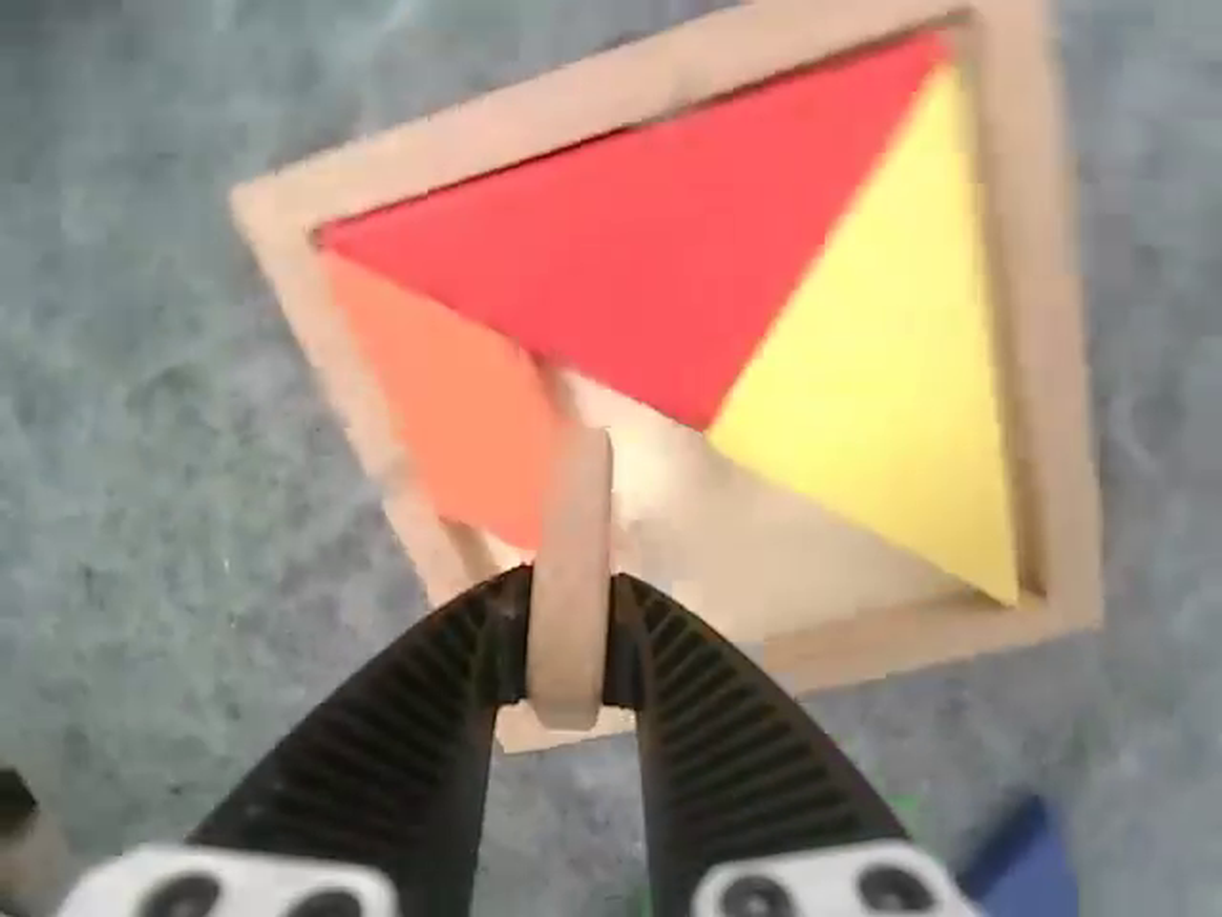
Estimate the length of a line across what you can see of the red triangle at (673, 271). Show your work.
Actual size ≈ 4.7 cm
Edge pixels: (628, 132), (717, 405)
Apparent size = √((717 − 628)² + (405 − 132)²) = 287 px
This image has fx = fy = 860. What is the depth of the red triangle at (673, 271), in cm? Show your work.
Depth = focal length × actual size / apparent size = 860 × 4.7 / 287 = 14.1 cm
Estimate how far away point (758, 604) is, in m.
0.176
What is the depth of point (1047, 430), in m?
0.157
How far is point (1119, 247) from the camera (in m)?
0.151
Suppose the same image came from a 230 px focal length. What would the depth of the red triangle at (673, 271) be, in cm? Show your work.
Depth = focal length × actual size / apparent size = 230 × 4.7 / 287 = 3.8 cm
